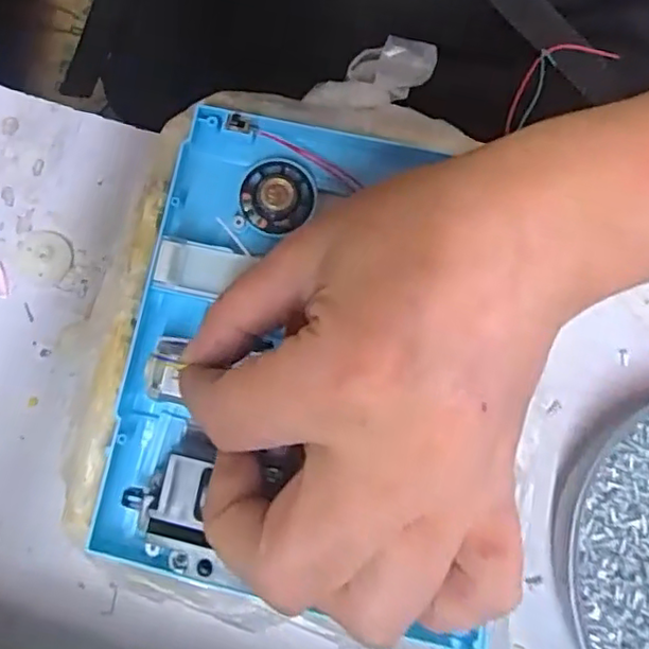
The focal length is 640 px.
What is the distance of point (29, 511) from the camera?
0.269 meters

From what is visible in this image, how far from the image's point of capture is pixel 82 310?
0.272 meters

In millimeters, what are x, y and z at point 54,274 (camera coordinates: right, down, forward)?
(-118, -22, 267)

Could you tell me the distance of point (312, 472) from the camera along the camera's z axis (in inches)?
6.79

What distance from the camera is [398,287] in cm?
16.4

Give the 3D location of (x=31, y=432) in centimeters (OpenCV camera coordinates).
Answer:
(-12.3, 4.2, 27.0)

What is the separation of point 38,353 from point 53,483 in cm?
5.1

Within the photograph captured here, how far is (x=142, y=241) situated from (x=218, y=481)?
9.2 centimetres

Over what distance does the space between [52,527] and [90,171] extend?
146 mm

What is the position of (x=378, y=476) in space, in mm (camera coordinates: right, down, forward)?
(10, 32, 165)

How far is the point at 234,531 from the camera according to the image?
0.182m

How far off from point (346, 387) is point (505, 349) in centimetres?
4.7

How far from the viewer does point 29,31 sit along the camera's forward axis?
80.1 cm

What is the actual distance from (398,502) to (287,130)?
5.61 inches

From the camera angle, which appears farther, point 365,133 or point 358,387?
point 365,133

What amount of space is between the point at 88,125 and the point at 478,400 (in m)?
0.205

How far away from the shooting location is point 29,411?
0.269 meters

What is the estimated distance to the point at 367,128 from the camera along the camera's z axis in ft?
0.834

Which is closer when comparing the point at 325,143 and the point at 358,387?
the point at 358,387

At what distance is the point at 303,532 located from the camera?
0.168 meters
